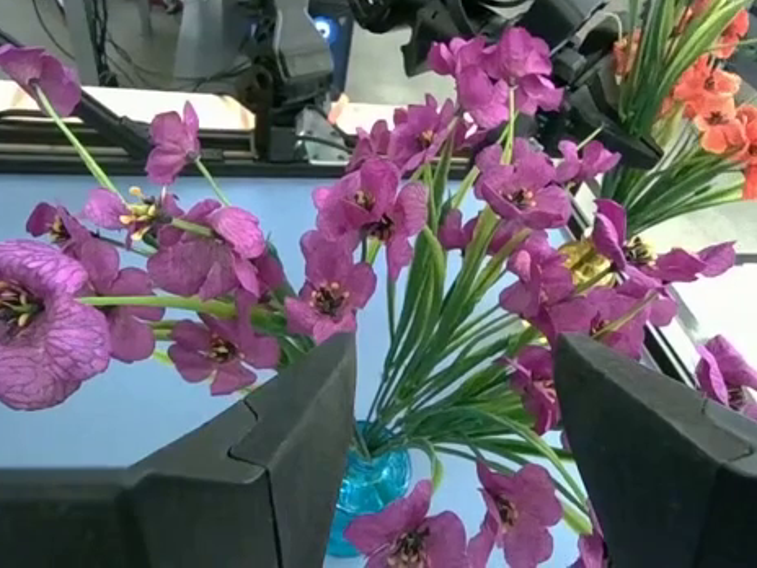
- Which side of the frame, right or left, holds the stem at (41, 97)?
= left
- To drag a cursor across this photo from the blue vase at (376, 483) to the magenta blossom at (524, 508), which way would you move the mouse, right or left?
= right
- If you read the photo like a line of Hebrew text, does the stem at (41, 97) come before or after the middle?
= after
